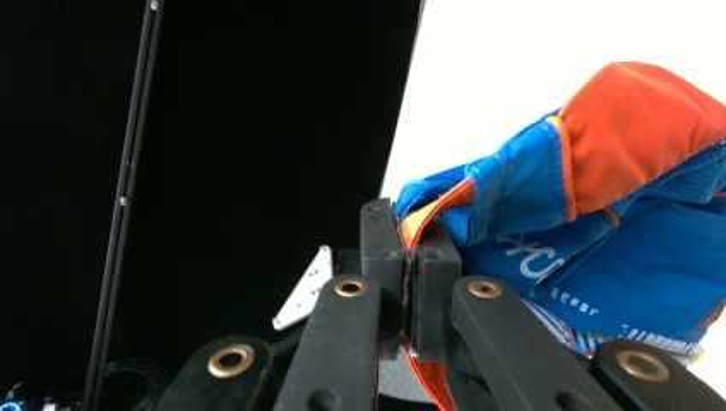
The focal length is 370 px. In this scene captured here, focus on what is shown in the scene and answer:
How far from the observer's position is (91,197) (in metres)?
1.05

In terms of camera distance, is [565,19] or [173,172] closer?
[565,19]

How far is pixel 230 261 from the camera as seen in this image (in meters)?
1.27

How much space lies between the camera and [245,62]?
3.646 feet

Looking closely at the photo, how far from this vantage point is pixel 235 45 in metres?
1.09

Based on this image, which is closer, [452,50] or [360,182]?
[452,50]

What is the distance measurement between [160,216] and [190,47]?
0.51m

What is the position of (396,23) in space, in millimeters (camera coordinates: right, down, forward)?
(112, -601, 1225)

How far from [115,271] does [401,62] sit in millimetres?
1119

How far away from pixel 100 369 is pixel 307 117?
3.384 ft

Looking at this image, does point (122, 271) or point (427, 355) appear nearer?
point (427, 355)

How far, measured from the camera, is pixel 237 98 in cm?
112.9

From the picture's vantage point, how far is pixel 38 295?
1.07 m

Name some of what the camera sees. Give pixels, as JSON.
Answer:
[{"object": "blue cap", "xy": [600, 223]}]

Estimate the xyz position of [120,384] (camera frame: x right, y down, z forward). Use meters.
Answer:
(-0.800, 0.594, 1.222)

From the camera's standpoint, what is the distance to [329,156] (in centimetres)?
127.9

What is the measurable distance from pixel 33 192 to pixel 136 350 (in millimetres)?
588

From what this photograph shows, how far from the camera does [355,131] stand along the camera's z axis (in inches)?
50.58
